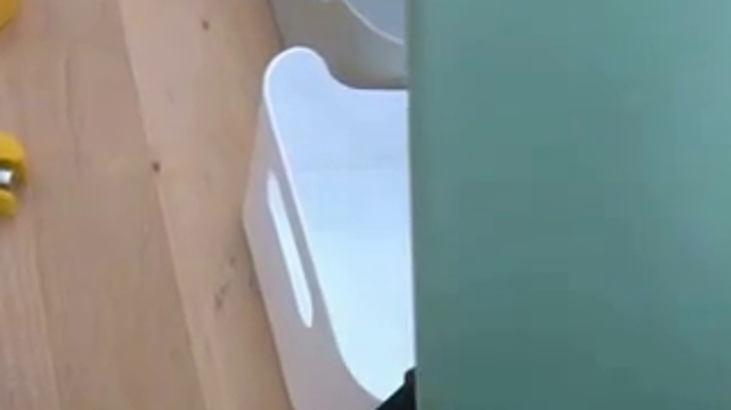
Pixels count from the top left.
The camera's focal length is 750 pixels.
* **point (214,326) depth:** 29.8 cm
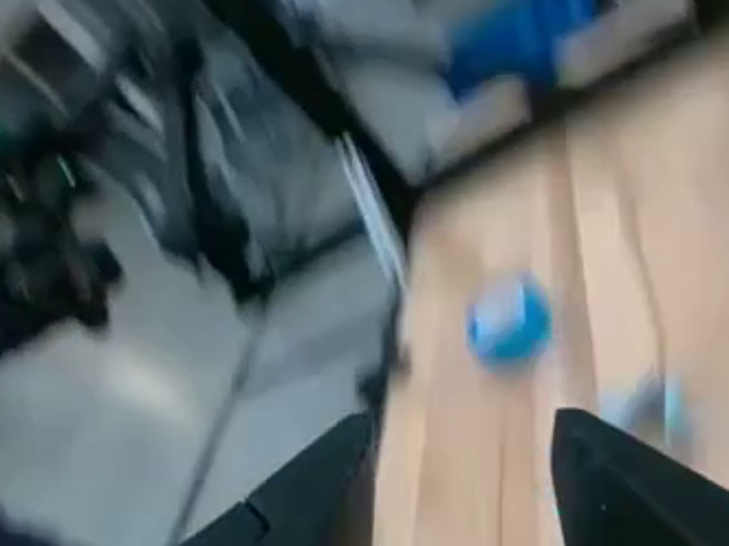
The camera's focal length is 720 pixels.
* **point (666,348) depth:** 43.7 cm
